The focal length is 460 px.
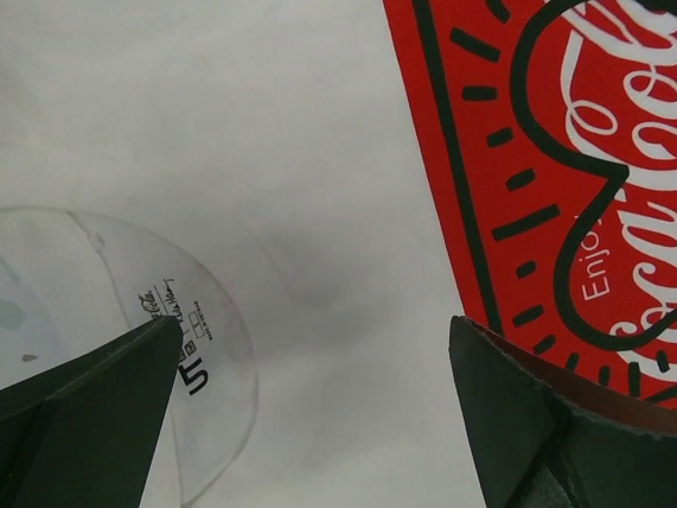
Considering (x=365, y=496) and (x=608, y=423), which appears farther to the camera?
(x=365, y=496)

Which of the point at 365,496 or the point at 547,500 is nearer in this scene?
the point at 547,500

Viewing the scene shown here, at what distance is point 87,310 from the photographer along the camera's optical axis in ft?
0.597

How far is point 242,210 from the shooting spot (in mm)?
187

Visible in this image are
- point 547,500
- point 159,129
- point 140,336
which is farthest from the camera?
point 159,129

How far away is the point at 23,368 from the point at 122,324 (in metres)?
0.042

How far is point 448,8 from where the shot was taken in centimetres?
18.8

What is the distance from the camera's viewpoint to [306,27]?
0.180 meters

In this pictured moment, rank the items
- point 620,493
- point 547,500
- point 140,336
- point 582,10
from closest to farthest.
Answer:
point 620,493
point 547,500
point 140,336
point 582,10

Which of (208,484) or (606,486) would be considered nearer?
(606,486)

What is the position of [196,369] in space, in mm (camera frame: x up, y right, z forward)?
(-49, -60, 194)

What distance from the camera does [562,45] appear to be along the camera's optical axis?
0.200 meters

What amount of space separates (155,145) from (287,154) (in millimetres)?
51

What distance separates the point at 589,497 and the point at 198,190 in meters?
0.159

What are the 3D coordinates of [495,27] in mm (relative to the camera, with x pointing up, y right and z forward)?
(96, 66, 194)

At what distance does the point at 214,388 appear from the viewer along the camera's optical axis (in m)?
0.197

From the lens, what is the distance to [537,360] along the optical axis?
0.340 feet

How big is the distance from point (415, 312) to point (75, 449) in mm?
149

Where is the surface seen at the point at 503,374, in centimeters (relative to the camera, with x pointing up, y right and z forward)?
(-2.7, 3.6, 10.2)

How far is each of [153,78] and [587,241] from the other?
20.4 cm

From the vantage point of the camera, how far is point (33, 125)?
16.7cm

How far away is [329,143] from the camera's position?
0.620 ft

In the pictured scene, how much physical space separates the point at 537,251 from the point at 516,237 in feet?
0.043
